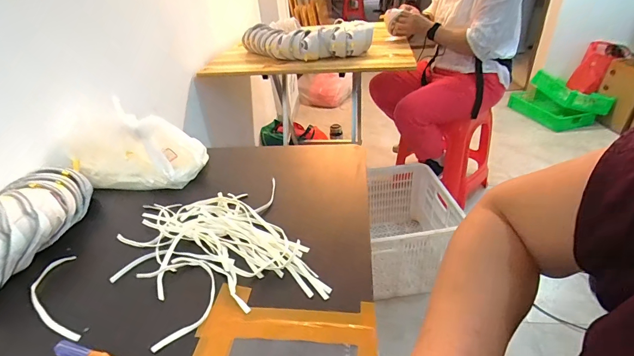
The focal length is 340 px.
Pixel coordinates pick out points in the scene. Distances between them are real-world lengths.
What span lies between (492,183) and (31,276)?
2.087 m

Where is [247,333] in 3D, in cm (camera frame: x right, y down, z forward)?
(-8.1, 18.2, 40.2)

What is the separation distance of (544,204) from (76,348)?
0.510m

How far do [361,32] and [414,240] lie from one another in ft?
2.571

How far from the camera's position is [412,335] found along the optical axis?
46.43 inches

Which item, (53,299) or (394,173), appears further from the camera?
(394,173)

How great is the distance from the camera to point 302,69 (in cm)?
123.4

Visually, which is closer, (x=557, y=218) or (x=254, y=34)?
(x=557, y=218)

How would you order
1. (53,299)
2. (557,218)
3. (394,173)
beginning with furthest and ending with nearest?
(394,173)
(53,299)
(557,218)

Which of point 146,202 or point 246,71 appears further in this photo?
point 246,71

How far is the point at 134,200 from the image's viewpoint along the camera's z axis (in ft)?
2.122

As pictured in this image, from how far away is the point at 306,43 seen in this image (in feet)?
4.106

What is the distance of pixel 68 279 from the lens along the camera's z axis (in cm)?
48.9

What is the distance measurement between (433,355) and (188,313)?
1.018 feet

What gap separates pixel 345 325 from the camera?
0.400 meters

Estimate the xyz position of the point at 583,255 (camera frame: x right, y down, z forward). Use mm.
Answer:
(200, 58, 258)

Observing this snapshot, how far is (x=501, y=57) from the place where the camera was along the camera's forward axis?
150.0 cm

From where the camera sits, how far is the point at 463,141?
1659mm

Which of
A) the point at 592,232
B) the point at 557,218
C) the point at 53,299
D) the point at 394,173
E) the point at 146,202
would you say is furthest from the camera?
the point at 394,173

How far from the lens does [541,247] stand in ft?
0.994

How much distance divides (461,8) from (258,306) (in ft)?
5.094

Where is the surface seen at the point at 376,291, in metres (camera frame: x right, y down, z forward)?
(0.229, 0.441, 1.332)

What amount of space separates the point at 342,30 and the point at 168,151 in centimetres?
87.4
